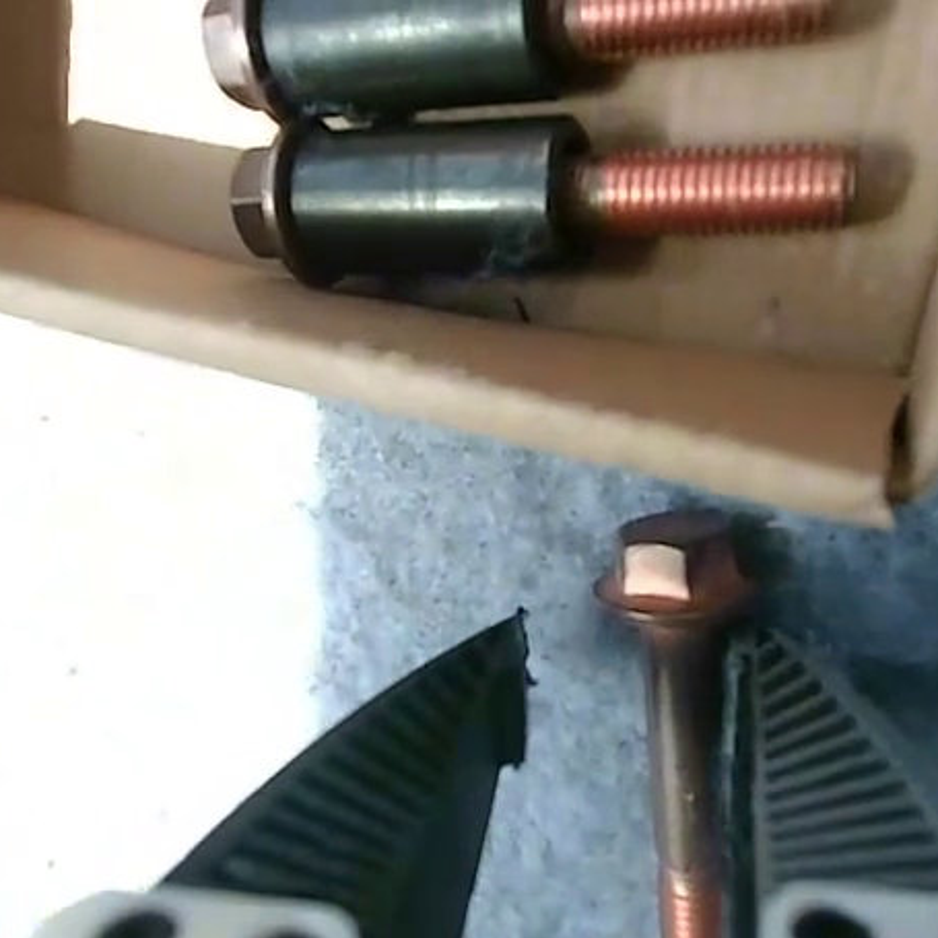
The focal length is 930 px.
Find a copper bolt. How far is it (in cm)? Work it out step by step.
Position in the image: (784, 186)
Edges: (578, 196), (854, 185)
Size in the image = sqrt((854 - 578)**2 + (196 - 185)**2) = 276 px
Real size ~ 2.9 cm
Depth = focal length * real size / size in the image = 930 * 2.9 / 276 = 9.8 cm
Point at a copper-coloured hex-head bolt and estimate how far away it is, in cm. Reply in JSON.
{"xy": [677, 586], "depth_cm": 10.6}
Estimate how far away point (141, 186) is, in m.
0.132
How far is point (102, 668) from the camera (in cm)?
15.3
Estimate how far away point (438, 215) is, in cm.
10.3
